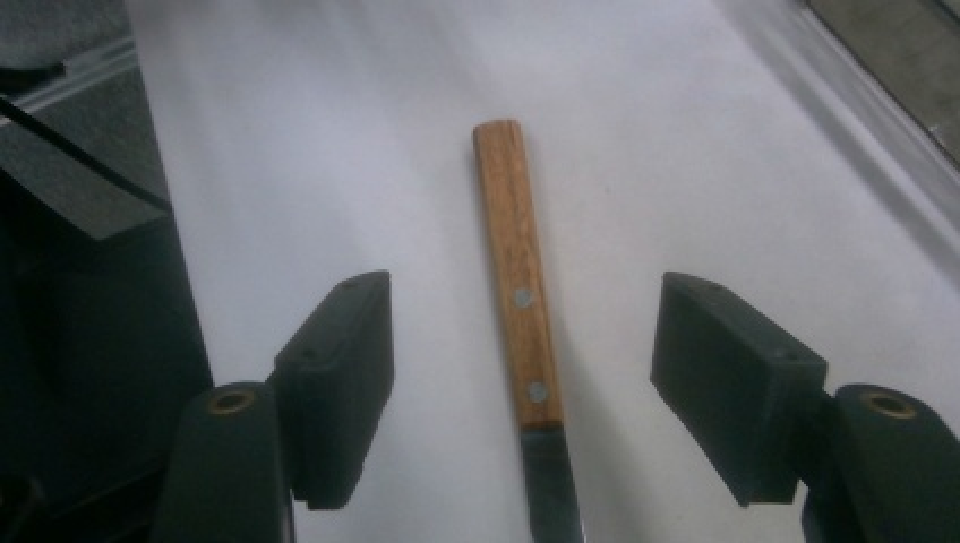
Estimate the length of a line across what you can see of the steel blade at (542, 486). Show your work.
Actual span ≈ 1.3 cm
Edges: (525, 489), (572, 483)
Span in pixels = √((572 - 525)² + (489 - 483)²) = 47 px
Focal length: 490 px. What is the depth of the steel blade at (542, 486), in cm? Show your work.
Depth = focal length · actual span / span in pixels = 490 · 1.3 / 47 = 13.6 cm
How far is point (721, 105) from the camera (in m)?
0.172
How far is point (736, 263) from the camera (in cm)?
15.3
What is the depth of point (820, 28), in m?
0.177
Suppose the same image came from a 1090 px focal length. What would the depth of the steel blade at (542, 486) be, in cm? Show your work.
Depth = focal length · actual span / span in pixels = 1090 · 1.3 / 47 = 30.1 cm
